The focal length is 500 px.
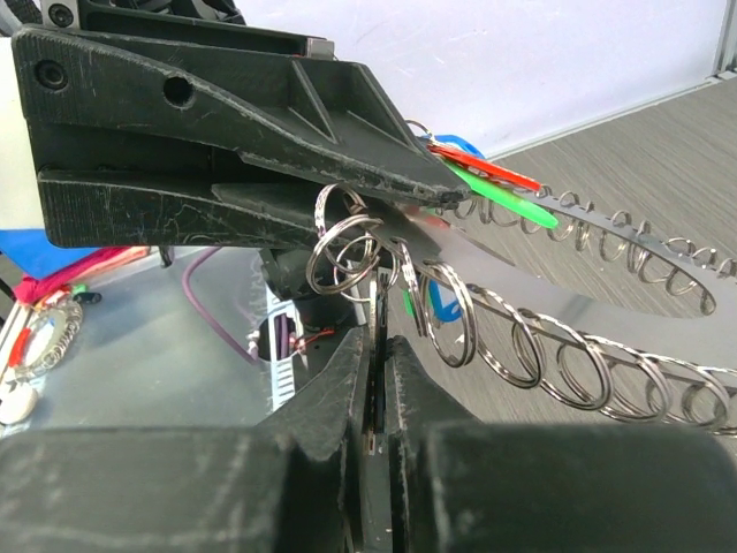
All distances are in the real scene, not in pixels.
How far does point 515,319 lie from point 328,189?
0.063m

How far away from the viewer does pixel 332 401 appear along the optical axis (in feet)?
0.295

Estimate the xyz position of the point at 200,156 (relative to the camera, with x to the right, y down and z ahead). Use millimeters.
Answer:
(-50, -36, 151)

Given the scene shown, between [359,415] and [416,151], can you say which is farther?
[416,151]

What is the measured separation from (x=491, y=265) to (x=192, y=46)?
0.347ft

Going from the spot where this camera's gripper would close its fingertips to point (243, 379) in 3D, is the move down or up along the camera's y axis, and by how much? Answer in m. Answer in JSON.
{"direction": "down", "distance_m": 0.106}

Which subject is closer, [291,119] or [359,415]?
[359,415]

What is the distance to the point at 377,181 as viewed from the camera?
4.71 inches

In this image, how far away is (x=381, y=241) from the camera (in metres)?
0.121

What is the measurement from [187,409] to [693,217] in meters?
0.660

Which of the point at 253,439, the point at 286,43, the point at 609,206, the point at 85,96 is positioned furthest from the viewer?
the point at 609,206

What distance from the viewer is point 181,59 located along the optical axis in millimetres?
144

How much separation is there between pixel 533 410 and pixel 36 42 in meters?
0.467

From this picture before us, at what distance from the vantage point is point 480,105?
81.9cm

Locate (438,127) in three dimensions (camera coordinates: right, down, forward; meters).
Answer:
(0.117, -0.249, 0.832)

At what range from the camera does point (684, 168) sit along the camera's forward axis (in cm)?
65.9

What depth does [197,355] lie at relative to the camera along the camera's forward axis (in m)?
0.668

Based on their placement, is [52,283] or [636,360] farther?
[52,283]

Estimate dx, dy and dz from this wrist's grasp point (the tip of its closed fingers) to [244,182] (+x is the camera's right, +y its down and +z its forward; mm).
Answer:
(-40, -48, 3)

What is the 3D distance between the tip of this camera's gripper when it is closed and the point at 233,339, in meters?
0.549

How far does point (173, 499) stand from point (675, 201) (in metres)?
0.726

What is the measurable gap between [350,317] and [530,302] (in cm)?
52.8

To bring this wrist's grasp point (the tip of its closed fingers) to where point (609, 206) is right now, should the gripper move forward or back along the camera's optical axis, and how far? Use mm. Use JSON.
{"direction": "forward", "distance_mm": 499}

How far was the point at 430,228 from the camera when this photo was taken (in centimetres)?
12.7

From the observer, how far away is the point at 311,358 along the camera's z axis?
1.956ft

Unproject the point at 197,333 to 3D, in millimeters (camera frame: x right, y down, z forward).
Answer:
(-236, 79, 698)

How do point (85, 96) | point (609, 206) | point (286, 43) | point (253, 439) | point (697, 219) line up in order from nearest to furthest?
point (253, 439)
point (85, 96)
point (286, 43)
point (697, 219)
point (609, 206)
